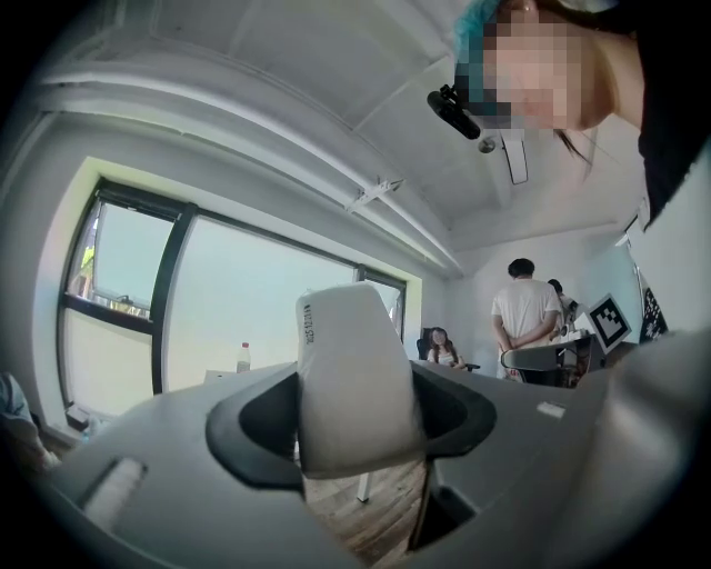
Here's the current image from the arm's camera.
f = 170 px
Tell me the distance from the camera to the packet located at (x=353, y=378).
0.08 m
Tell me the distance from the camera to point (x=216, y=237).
1.05 m
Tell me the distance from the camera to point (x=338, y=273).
1.81 m
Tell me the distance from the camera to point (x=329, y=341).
0.09 m
